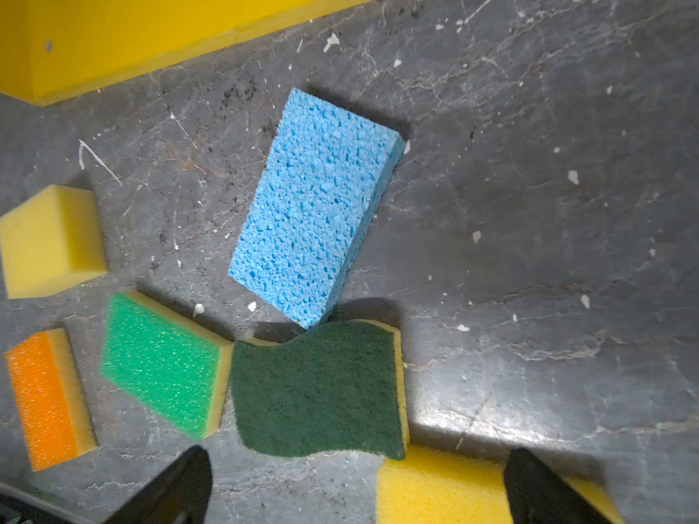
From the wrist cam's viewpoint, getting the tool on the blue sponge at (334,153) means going up.
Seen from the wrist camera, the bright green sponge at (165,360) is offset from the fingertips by 140 mm to the left.
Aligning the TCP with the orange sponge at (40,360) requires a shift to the left.
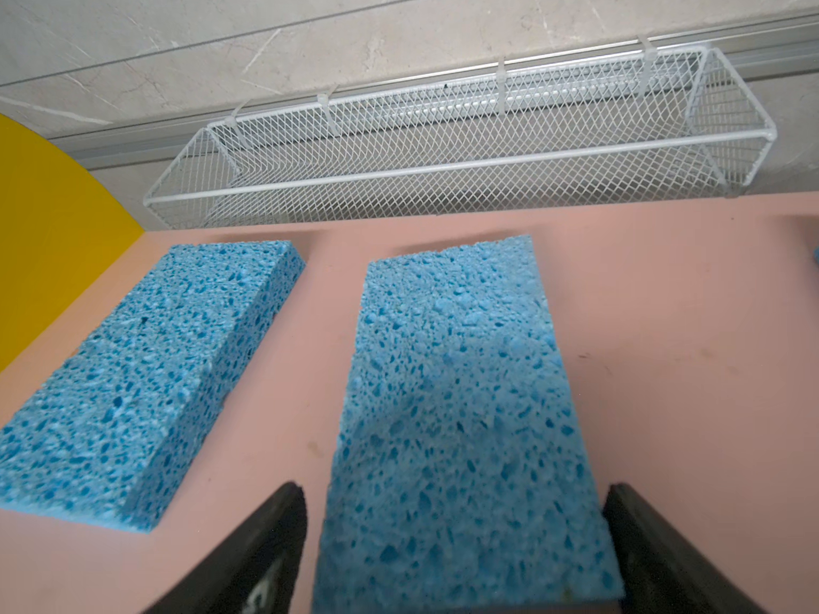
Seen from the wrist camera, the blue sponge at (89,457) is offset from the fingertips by 124 mm to the left.
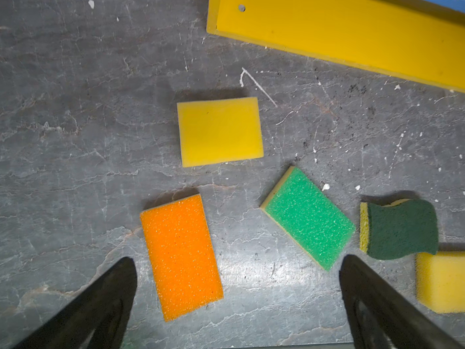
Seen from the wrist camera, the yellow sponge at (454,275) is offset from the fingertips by 310 mm to the right.
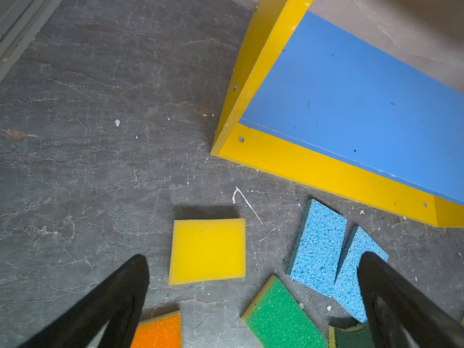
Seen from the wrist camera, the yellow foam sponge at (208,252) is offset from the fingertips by 58 mm to the left.
